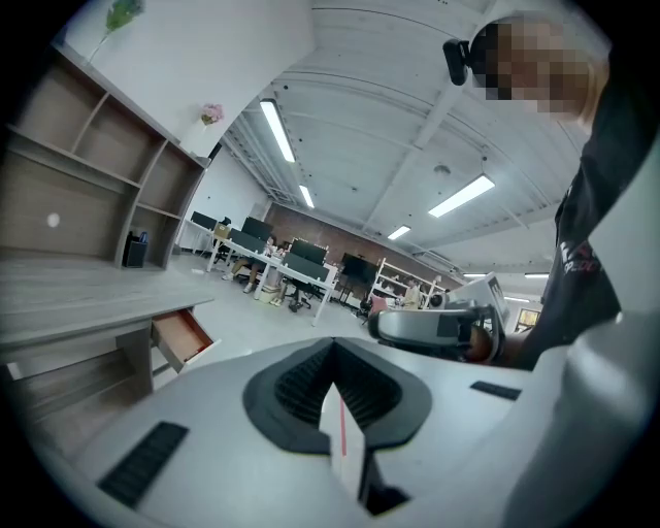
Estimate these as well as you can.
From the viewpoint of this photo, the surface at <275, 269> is 237 cm away.
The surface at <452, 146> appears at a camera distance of 112 cm.
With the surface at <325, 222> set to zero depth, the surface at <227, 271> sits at -148 cm.
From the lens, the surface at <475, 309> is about 11 cm away.
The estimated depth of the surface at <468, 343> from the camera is 10 cm.
